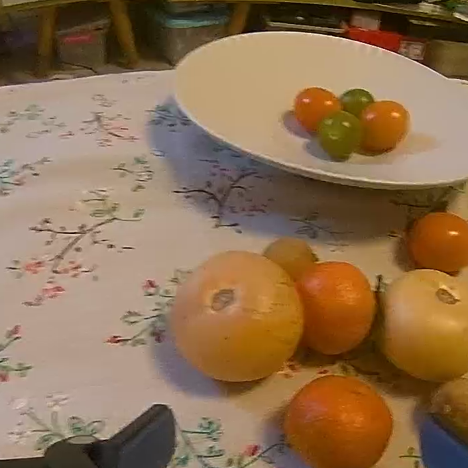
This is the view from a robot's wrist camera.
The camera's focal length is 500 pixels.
<question>If you stood facing the lens, would the bright orange at (339, 425) be on your right compared to the large yellow fruit at (235, 316)?
(1) no
(2) yes</question>
<answer>1</answer>
<question>With x increasing toward the image's left edge, which of the large yellow fruit at (235, 316) or the bright orange at (339, 425) has the smaller x?
(1) the large yellow fruit
(2) the bright orange</question>
<answer>2</answer>
